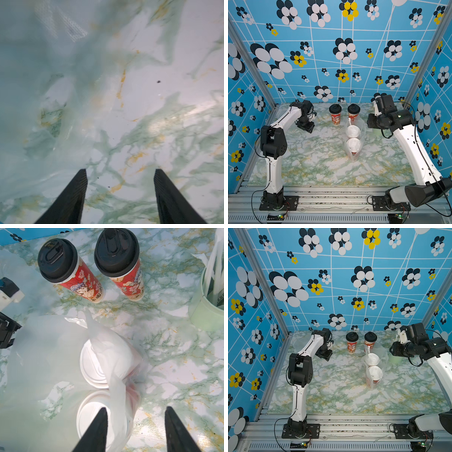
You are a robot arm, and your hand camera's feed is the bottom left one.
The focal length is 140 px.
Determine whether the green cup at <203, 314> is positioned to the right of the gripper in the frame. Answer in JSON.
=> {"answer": true}
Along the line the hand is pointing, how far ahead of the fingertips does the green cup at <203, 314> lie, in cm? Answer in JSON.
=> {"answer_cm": 20.2}
